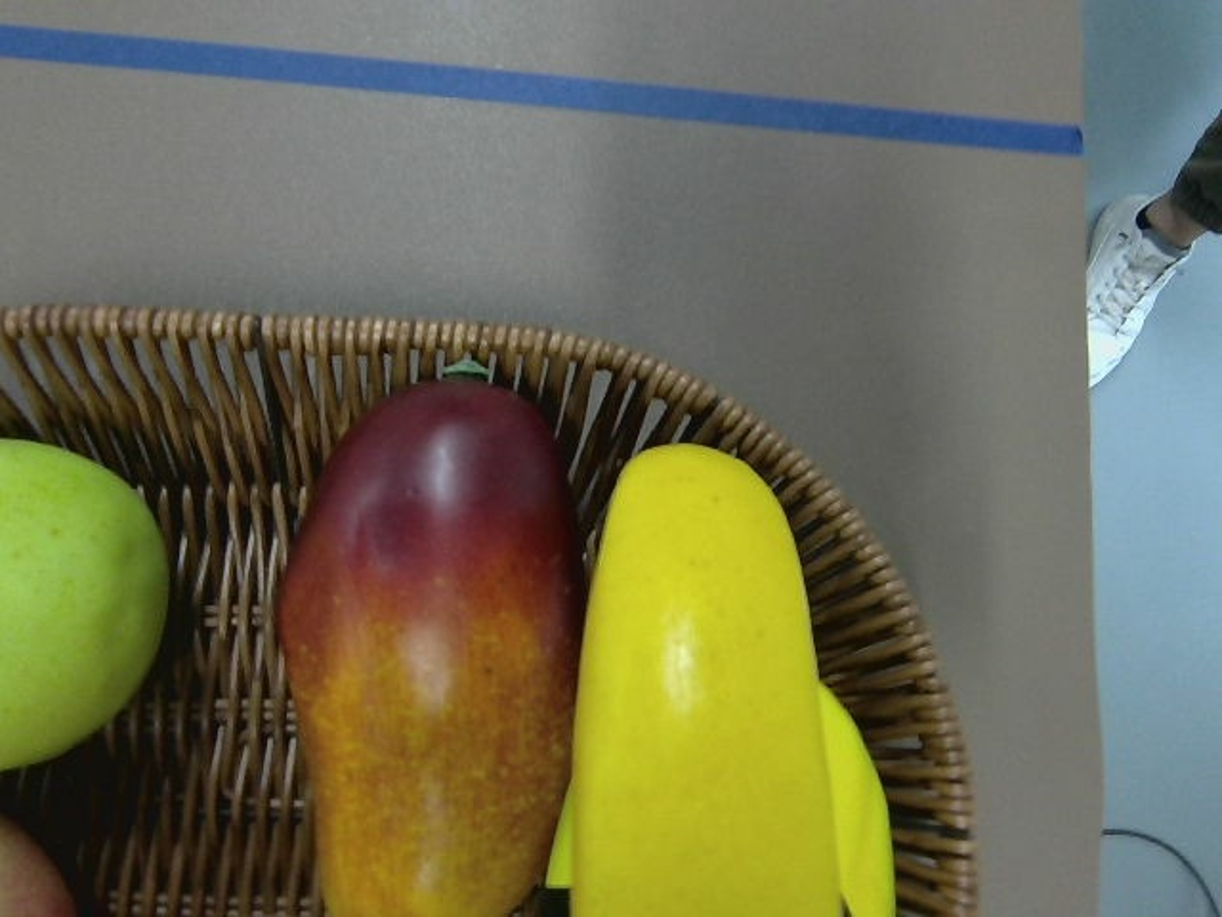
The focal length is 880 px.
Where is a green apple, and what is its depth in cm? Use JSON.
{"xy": [83, 549], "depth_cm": 17.7}
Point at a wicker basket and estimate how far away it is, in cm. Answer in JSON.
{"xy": [176, 812], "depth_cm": 21.9}
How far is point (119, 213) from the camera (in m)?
0.24
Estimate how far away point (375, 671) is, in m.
0.17
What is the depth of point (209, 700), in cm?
22.3
